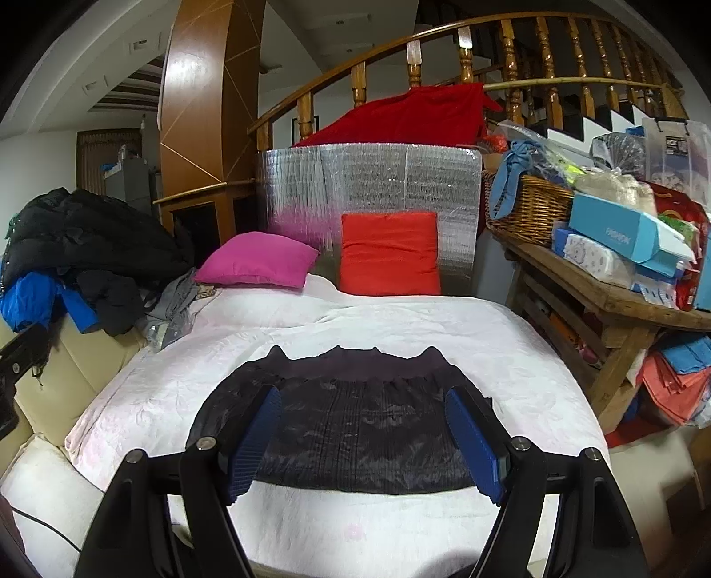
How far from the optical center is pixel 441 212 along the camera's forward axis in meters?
1.091

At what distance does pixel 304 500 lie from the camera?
0.333 m

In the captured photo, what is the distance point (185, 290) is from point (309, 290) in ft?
1.422

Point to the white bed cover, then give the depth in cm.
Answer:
[400,325], 77.9 cm

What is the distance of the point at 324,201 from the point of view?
3.717 ft

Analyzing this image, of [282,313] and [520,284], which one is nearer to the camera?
[282,313]

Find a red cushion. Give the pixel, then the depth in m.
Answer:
[389,254], 1.054 m

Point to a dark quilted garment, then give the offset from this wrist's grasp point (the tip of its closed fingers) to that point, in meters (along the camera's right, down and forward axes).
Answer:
[356,423], offset (-0.008, 0.132, 0.268)

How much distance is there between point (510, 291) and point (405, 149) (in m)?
0.830

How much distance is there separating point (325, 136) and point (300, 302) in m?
0.744

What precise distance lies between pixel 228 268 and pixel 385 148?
0.777 meters

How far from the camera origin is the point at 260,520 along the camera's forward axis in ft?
0.972

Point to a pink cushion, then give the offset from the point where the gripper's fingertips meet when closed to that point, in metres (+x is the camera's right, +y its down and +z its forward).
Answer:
(258,265), offset (-0.319, -0.185, 0.670)

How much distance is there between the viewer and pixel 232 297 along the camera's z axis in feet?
2.740

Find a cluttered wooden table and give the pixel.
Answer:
(613, 307)

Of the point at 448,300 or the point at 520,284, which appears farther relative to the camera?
the point at 520,284

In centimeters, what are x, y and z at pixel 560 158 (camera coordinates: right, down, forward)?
(59.8, -46.3, 55.9)

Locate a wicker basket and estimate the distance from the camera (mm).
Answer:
(533,209), 667 mm

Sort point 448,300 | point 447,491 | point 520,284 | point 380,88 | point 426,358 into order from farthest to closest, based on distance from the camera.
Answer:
point 380,88, point 520,284, point 448,300, point 426,358, point 447,491

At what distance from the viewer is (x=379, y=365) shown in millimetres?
578

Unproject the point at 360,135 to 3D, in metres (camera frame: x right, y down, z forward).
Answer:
(-0.004, -0.748, 0.978)

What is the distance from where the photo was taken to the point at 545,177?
1.923ft

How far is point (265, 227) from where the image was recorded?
120.0cm
